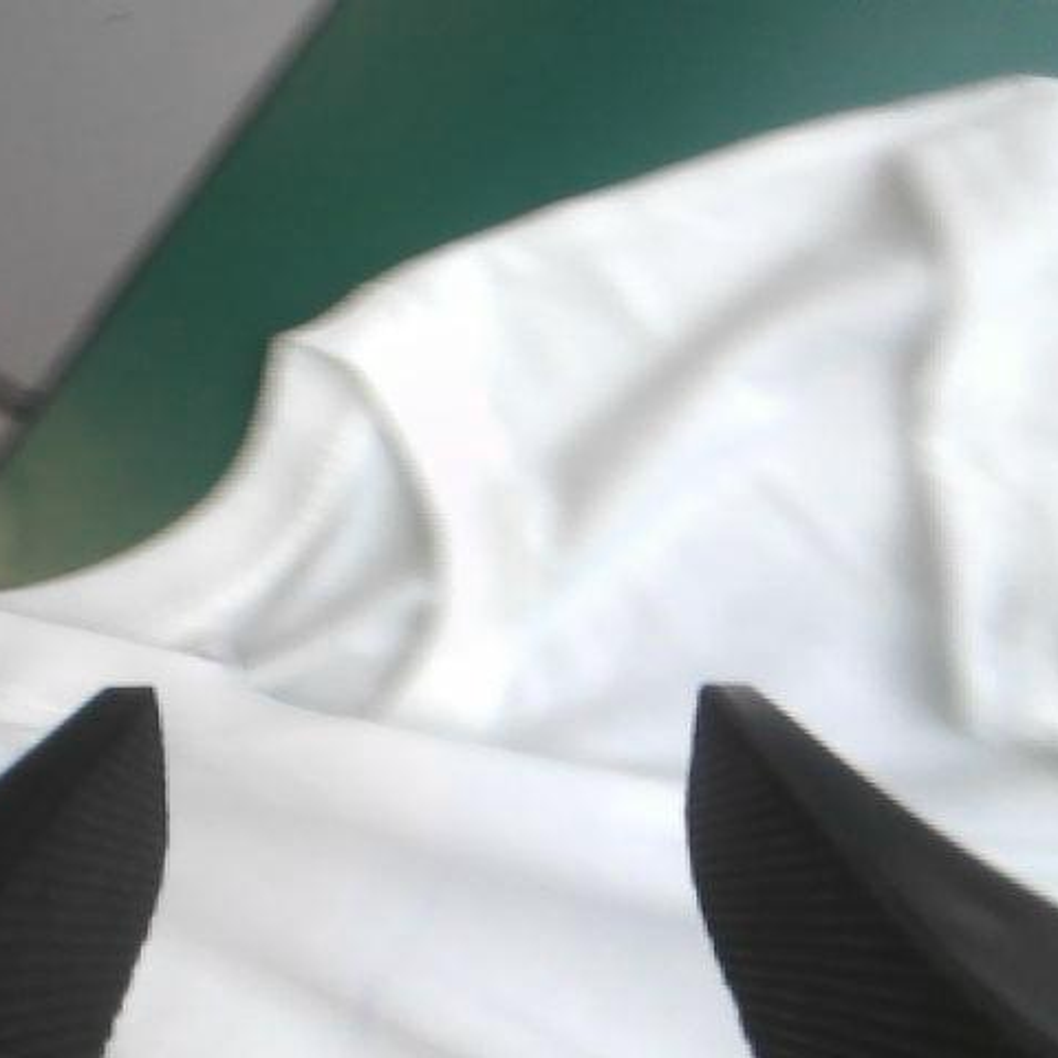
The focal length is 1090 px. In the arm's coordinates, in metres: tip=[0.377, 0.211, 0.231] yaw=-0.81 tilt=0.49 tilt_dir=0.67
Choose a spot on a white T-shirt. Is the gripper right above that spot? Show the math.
White T-shirt: pixel (765, 413)
Going straight down, the gripper lands at: (404, 672)
Gap right in the picture ≈ 0.100 m
Gap up in the picture ≈ 0.067 m
Picture right, in the arm's axes = (cos(yaw), sin(yaw)) = (cos(-0.81), sin(-0.81)) = (0.689, -0.724)
Picture up, in the arm's axes = (-sin(yaw), cos(yaw)) = (0.724, 0.689)
Move = gap right * picture right + gap up * picture up = 0.100 * (0.689, -0.724) + 0.067 * (0.724, 0.689) = (0.117, -0.026) m
Target = tip + move = (0.377, 0.211) + (0.117, -0.026) = (0.494, 0.185) m
Length of the move = sqrt(0.117^2 + (-0.026)^2) = 0.120 m
Lined up (within 0.02 m)? 0.120 >= 0.02, so no
